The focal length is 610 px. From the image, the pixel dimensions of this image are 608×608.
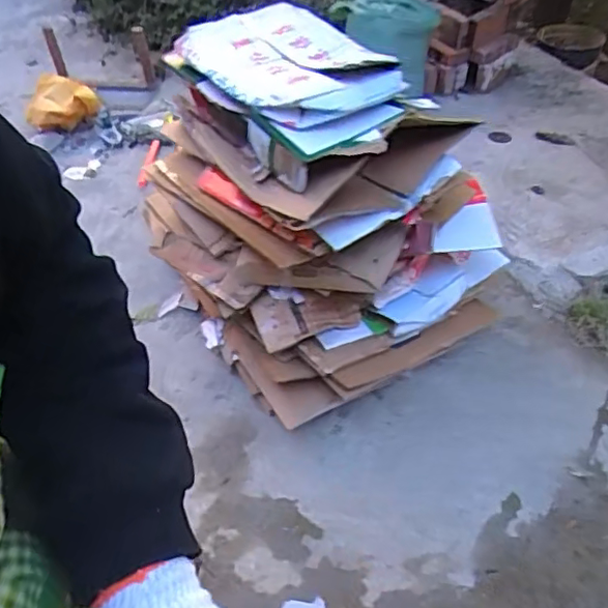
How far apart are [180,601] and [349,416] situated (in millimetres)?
1234

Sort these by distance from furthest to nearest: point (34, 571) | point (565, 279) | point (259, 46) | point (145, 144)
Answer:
point (145, 144) → point (565, 279) → point (259, 46) → point (34, 571)

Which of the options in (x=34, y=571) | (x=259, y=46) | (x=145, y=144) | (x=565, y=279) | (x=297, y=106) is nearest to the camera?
(x=34, y=571)

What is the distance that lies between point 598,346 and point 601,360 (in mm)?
44

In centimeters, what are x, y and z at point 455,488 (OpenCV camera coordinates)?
(34.3, 41.8, 136.2)

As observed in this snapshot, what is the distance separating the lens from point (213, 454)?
4.816ft

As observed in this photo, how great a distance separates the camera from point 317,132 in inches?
45.18

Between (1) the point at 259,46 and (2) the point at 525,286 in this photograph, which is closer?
(1) the point at 259,46

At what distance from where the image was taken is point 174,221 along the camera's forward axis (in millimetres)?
1804

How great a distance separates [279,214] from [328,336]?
1.181 ft

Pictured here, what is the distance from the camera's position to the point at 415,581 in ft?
3.96

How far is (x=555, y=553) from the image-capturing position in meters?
1.22

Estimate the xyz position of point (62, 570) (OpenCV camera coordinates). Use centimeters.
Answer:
(-13.9, 15.4, 35.3)

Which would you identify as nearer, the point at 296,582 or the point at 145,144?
the point at 296,582

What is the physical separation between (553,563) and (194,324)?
108.2 cm

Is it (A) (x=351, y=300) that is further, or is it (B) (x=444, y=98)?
(B) (x=444, y=98)

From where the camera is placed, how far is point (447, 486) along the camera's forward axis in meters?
1.37

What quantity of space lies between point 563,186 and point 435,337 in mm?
877

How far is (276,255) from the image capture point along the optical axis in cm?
126.7

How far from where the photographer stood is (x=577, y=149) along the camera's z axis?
212.5 centimetres

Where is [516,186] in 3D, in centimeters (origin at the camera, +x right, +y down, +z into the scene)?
(70.0, -38.5, 200.5)

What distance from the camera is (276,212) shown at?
1194 millimetres

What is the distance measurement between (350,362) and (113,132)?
5.751ft
